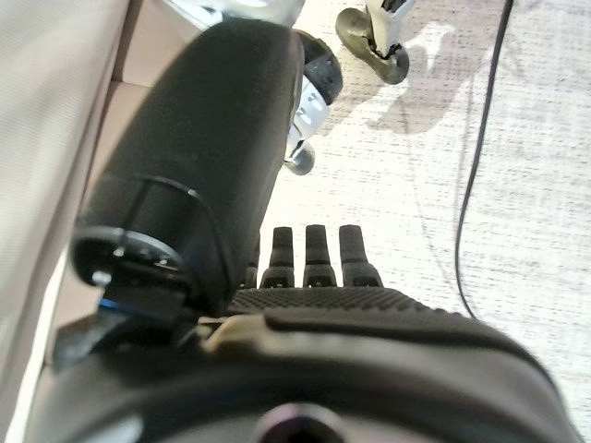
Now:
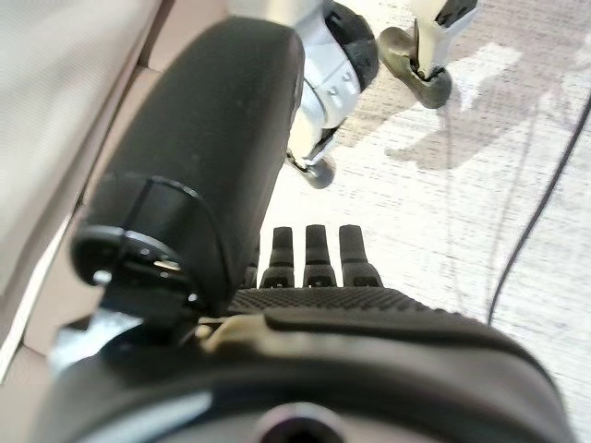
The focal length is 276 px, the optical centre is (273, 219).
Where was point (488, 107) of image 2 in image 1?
[448, 74]
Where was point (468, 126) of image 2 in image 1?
[432, 95]
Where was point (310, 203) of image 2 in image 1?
[296, 188]
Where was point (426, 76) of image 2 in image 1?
[384, 54]
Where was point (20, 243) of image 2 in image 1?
[32, 269]
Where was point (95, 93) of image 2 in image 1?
[77, 115]
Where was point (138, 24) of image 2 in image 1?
[106, 40]
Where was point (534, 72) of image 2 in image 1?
[486, 35]
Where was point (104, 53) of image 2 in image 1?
[79, 75]
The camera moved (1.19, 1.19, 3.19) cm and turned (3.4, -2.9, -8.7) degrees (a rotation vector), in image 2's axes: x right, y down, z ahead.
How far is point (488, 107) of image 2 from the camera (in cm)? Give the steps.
Same point in image 1: (448, 74)
Lens distortion: small
Corrected for the turn = (448, 74) rotated by (-3.4, 2.9, 8.7) degrees = (482, 119)
Shift in y = 119 - 107 = 12 px
Pixels from centre = 119 - 219 = -100 px
Depth = (focal length * move down - pixels from centre * move ahead) / shift = (276 * 1.19 - (-100) * 3.19) / 12 = (328.44 - (-319)) / 12 = 647.44 / 12 = 54.0 cm
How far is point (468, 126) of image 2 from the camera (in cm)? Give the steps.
Same point in image 1: (432, 95)
Lens distortion: small
Corrected for the turn = (432, 95) rotated by (-3.4, 2.9, 8.7) degrees = (463, 137)
Shift in y = 137 - 126 = 11 px
Pixels from centre = 137 - 219 = -82 px
Depth = (focal length * move down - pixels from centre * move ahead) / shift = (276 * 1.19 - (-82) * 3.19) / 11 = (328.44 - (-261.58)) / 11 = 590.02 / 11 = 53.6 cm
